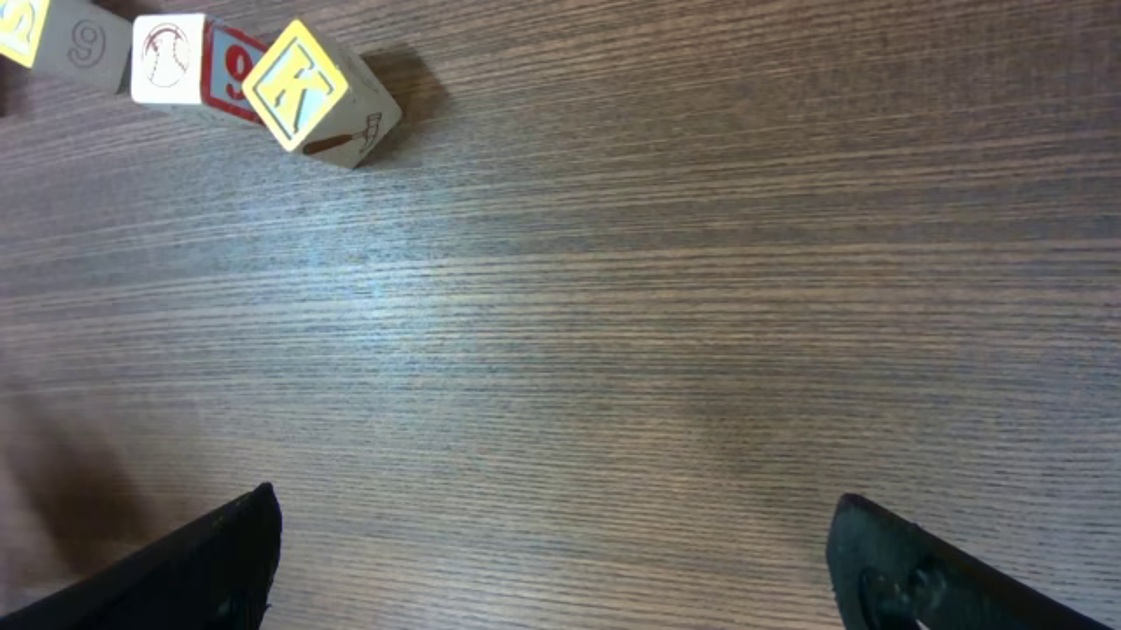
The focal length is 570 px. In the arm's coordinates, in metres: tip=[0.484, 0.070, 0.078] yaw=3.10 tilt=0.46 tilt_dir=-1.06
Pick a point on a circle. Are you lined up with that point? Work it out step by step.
Circle: at (165, 55)
Spot straight below the gripper: (626, 414)
Error right in the picture ≈ -0.151 m
Error up in the picture ≈ 0.116 m
Picture right, in the arm's axes = (cos(yaw), sin(yaw)) = (cos(3.10), sin(3.10)) = (-0.999, 0.042)
Picture up, in the arm's axes = (-sin(yaw), cos(yaw)) = (-0.042, -0.999)
Move = error right · picture right + error up · picture up = -0.151 · (-0.999, 0.042) + 0.116 · (-0.042, -0.999) = (0.146, -0.122) m
New position = tip + move = (0.484, 0.070) + (0.146, -0.122) = (0.630, -0.052) m
Distance to move = √(0.146² + (-0.122)²) = 0.190 m
Lined up (within 0.02 m)? 0.190 ≥ 0.02, so no
